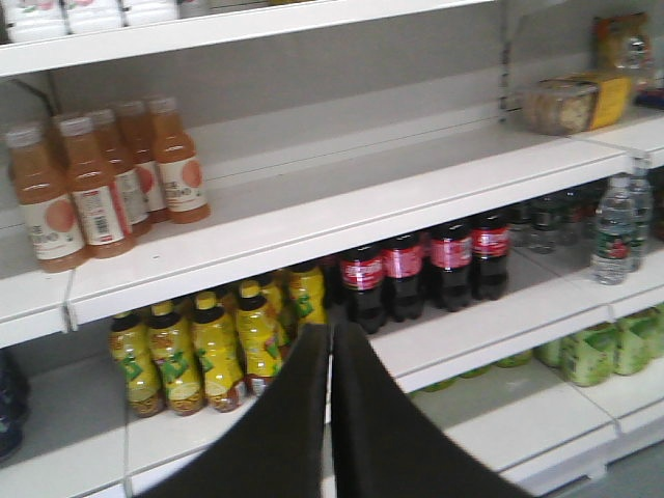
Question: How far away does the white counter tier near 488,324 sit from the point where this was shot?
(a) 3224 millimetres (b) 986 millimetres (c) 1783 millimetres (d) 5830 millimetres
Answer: b

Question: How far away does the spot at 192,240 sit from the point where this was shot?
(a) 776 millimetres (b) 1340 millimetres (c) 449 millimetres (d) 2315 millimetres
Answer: a

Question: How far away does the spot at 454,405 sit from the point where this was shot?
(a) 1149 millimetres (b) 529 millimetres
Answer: a

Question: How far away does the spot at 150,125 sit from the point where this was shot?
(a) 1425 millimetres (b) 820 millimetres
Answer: b

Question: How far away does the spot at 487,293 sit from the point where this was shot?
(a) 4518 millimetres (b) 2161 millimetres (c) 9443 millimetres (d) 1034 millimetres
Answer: d

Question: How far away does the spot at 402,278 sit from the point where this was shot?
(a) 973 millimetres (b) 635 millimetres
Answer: a

